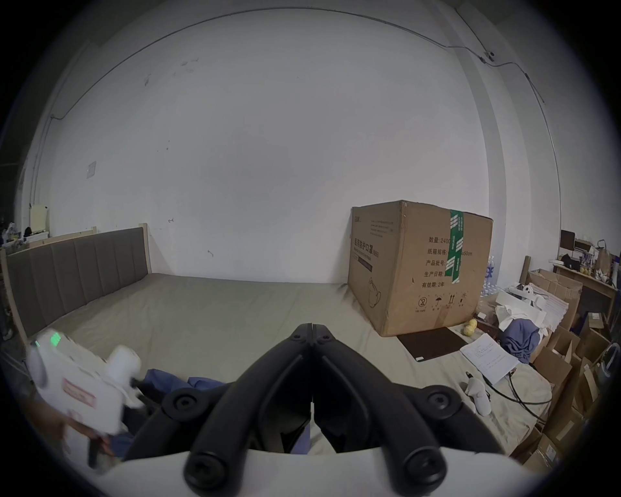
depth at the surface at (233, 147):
1017mm
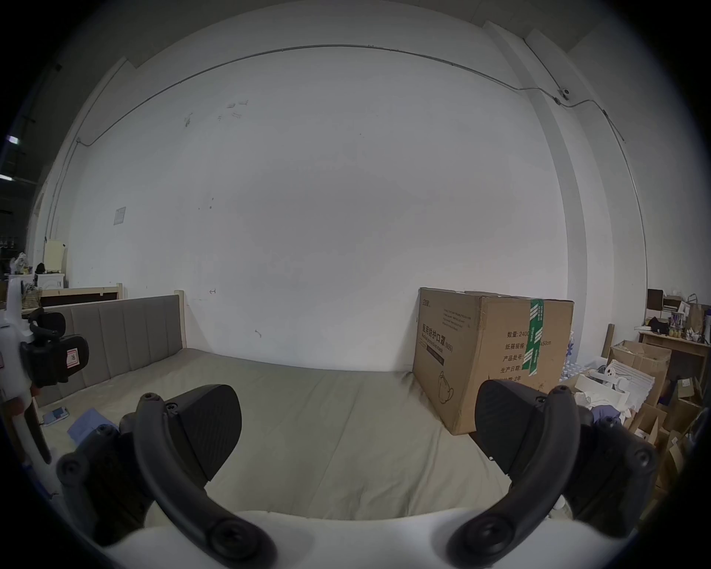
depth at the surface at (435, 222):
1162mm
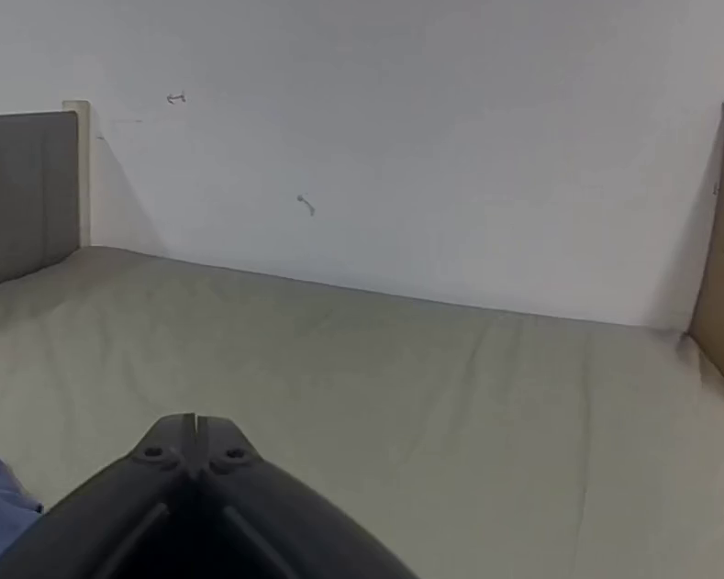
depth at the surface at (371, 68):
1041mm
